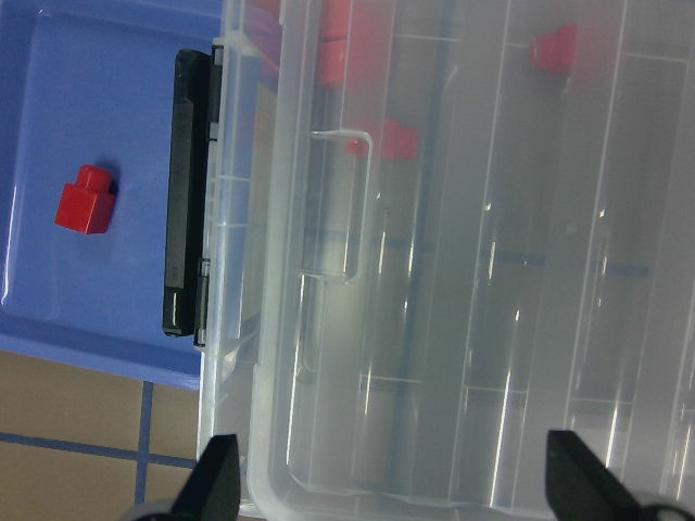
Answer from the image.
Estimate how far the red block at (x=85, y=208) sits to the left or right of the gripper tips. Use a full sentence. Laterally, the red block at (x=85, y=208) lies away from the gripper tips by 10 in left.
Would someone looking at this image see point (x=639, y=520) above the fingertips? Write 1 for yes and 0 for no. 0.
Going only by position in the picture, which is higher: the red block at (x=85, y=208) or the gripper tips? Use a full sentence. The red block at (x=85, y=208) is higher in the picture.
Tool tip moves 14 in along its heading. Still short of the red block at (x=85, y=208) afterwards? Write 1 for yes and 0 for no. 0
